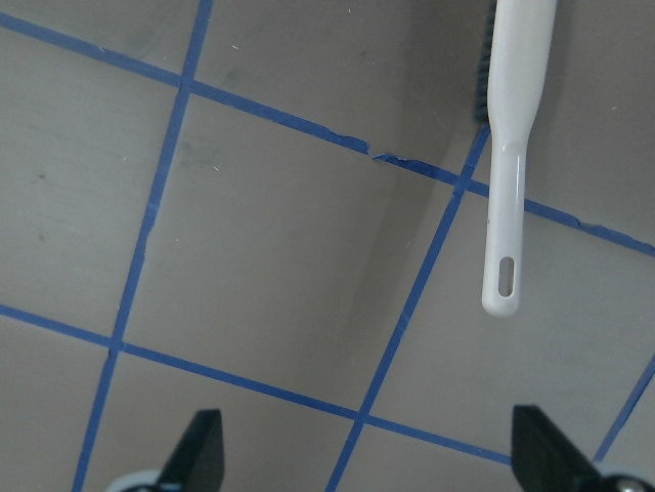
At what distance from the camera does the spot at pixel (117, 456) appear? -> 46.5 centimetres
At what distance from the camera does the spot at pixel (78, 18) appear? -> 36.0 centimetres
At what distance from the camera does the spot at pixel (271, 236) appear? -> 40.7 centimetres
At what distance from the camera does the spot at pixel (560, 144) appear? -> 38.7 centimetres
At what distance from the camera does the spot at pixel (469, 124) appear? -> 38.3 centimetres
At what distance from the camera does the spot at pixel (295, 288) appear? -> 42.0 centimetres
